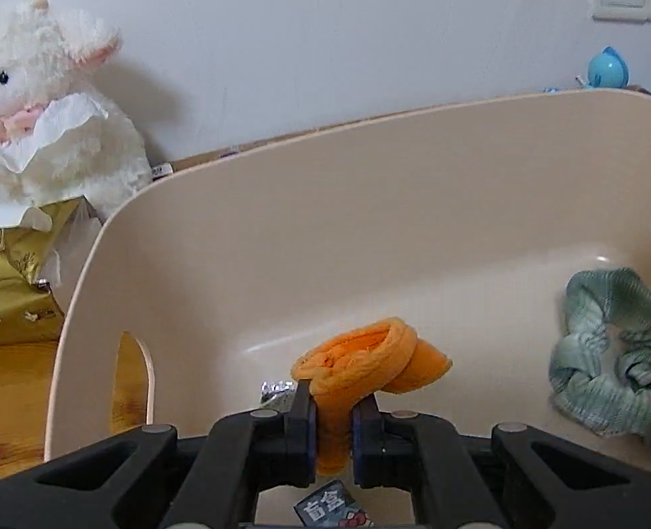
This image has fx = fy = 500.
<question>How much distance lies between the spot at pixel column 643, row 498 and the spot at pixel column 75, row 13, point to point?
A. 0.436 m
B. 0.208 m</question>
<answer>A</answer>
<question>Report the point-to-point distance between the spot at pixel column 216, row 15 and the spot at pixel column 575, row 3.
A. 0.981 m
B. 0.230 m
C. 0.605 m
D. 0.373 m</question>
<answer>D</answer>
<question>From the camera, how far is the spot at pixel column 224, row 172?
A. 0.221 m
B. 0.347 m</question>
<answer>A</answer>
